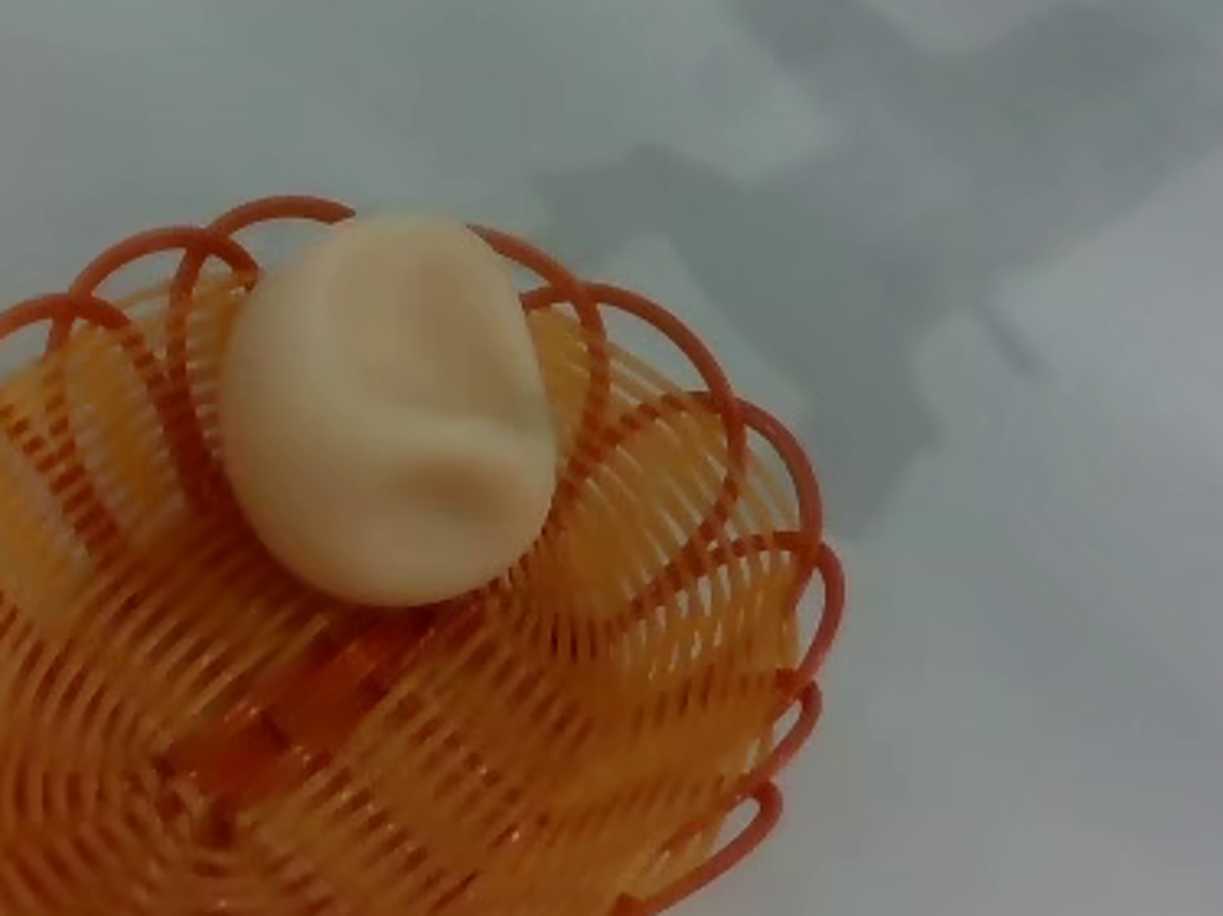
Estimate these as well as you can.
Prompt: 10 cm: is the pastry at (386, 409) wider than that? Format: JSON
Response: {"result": false}

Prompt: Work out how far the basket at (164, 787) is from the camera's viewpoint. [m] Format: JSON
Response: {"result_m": 0.285}

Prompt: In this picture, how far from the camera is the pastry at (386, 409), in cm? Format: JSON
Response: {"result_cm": 30.0}

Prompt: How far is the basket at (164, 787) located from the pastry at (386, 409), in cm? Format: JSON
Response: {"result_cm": 6.5}

